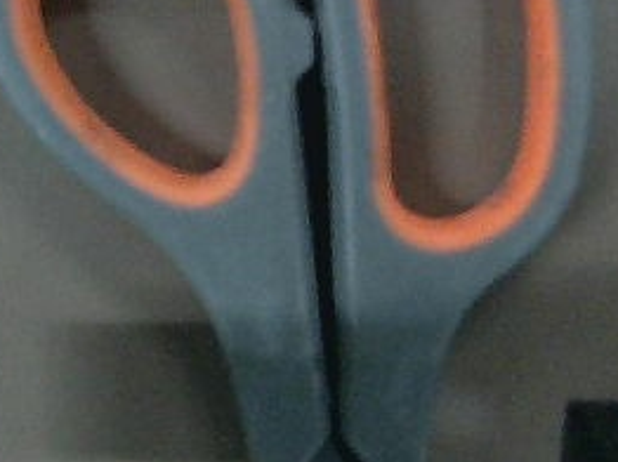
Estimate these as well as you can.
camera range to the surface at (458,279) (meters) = 0.151
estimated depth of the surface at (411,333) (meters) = 0.153
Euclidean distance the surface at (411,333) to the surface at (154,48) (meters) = 0.052
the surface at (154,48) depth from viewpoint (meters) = 0.149
